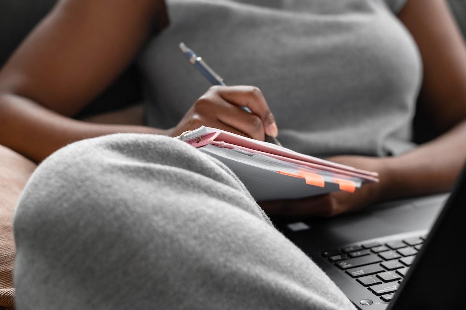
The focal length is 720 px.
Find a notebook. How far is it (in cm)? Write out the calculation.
Pixel: (276, 166)
Opposite edges: (178, 137), (377, 181)
Size in pixels = sqrt((377 - 178)**2 + (181 - 137)**2) = 204 px
Physical size ~ 18.5 cm
Depth = focal length * physical size / size in pixels = 720 * 18.5 / 204 = 65.3 cm
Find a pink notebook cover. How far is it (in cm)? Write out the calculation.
Pixel: (272, 151)
Opposite edges: (186, 134), (378, 178)
Size in pixels = sqrt((378 - 186)**2 + (178 - 134)**2) = 197 px
Physical size ~ 17.1 cm
Depth = focal length * physical size / size in pixels = 720 * 17.1 / 197 = 62.5 cm
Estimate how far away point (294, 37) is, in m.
0.966
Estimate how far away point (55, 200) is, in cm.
51.8
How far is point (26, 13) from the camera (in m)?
1.033
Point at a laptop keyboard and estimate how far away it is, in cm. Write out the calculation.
Pixel: (377, 264)
Opposite edges: (324, 257), (414, 258)
Size in pixels = sqrt((414 - 324)**2 + (258 - 257)**2) = 90 px
Physical size ~ 8.9 cm
Depth = focal length * physical size / size in pixels = 720 * 8.9 / 90 = 71.2 cm
